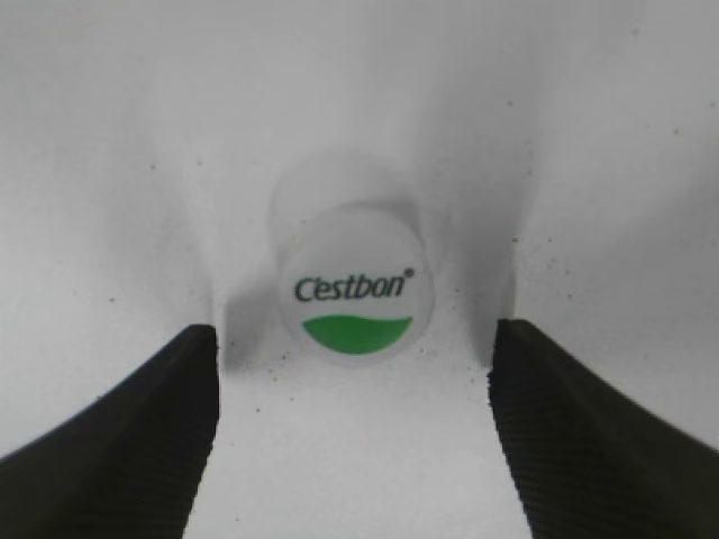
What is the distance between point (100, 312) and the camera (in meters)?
0.118

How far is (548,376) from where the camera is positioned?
93 millimetres

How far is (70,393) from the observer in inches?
4.95

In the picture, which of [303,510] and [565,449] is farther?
[303,510]

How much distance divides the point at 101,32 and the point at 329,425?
0.091m

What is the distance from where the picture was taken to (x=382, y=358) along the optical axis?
10.5cm

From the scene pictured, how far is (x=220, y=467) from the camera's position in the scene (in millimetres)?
131

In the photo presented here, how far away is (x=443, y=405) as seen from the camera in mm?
121

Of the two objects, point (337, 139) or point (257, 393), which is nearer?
point (337, 139)

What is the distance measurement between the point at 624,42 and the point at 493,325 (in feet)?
0.188

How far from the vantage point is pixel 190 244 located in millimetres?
111

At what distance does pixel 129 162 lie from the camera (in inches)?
4.17

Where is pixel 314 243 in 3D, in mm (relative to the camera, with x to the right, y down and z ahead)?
(-8, -1, 96)

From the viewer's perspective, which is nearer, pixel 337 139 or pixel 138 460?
pixel 138 460

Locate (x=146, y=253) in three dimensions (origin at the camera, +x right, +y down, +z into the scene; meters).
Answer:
(-0.044, 0.001, 0.112)

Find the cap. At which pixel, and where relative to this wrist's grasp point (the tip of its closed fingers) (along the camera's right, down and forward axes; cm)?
(351,291), offset (-0.1, -1.8, -2.3)

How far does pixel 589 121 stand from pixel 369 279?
4.8 cm

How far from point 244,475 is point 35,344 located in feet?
0.182
